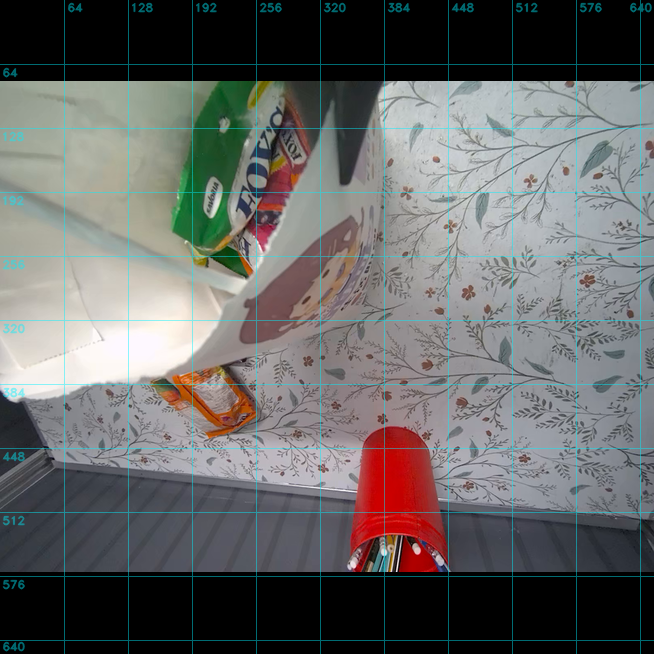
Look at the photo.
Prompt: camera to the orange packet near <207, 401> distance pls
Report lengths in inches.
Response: Approximately 16.7 inches

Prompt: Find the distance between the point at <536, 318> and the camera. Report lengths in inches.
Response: Approximately 13.0 inches

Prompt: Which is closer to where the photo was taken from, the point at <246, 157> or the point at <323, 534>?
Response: The point at <246, 157>

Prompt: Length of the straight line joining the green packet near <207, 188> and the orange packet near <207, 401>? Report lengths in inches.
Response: Approximately 12.4 inches

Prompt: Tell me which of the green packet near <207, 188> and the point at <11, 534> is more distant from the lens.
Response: The point at <11, 534>

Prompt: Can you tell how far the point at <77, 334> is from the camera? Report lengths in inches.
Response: Approximately 6.9 inches

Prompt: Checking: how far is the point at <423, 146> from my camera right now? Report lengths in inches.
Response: Approximately 11.7 inches

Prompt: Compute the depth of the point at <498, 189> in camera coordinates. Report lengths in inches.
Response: Approximately 11.6 inches

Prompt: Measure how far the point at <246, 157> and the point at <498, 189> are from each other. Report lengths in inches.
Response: Approximately 10.5 inches

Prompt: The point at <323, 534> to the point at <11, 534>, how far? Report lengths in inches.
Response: Approximately 22.8 inches

